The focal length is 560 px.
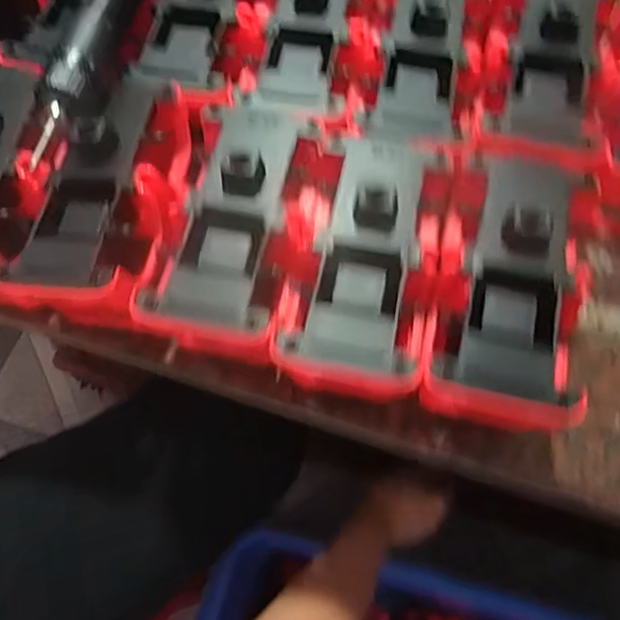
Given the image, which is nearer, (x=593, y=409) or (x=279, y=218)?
(x=279, y=218)

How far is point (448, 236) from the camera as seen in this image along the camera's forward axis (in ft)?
1.03

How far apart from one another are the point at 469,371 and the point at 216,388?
17.9 centimetres

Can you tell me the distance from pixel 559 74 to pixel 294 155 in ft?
0.60

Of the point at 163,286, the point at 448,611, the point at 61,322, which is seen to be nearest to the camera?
the point at 163,286

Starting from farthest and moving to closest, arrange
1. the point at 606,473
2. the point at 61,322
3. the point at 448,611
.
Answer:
1. the point at 448,611
2. the point at 61,322
3. the point at 606,473

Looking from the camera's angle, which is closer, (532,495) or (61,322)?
(532,495)

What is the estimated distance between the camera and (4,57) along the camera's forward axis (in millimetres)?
383

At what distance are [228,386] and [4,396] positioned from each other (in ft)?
2.87

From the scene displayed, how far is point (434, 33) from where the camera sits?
0.37 m

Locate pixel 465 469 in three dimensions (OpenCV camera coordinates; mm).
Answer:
(100, 102, 362)

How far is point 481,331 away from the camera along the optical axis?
289 mm

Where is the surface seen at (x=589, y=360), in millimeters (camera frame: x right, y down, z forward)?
(181, 33, 365)

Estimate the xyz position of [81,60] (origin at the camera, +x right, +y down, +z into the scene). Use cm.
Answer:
(-13.6, -14.9, 33.6)

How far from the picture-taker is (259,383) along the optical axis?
37.6 cm

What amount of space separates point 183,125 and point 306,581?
0.34m

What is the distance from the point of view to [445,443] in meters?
0.36

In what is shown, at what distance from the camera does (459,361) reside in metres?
0.28

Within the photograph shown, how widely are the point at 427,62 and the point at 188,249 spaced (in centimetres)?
20.3

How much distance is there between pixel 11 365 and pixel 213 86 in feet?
3.00

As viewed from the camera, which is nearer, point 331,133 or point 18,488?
point 331,133

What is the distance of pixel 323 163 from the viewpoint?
33.7cm

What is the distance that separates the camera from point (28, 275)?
1.011 feet
